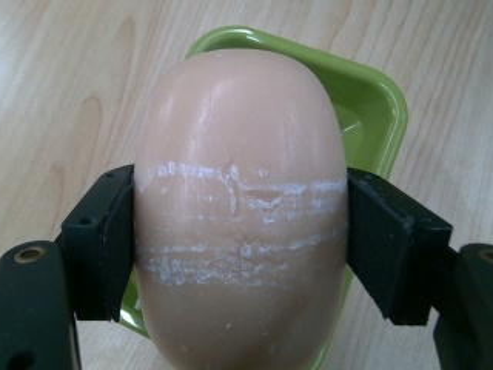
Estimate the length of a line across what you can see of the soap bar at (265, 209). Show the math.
Actual size ≈ 5.1 cm
Opposite edges: (134, 209), (347, 209)
Size in pixels = 347 − 134 = 213 px
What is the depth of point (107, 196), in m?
0.078
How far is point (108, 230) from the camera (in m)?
0.070
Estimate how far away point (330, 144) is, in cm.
7.9
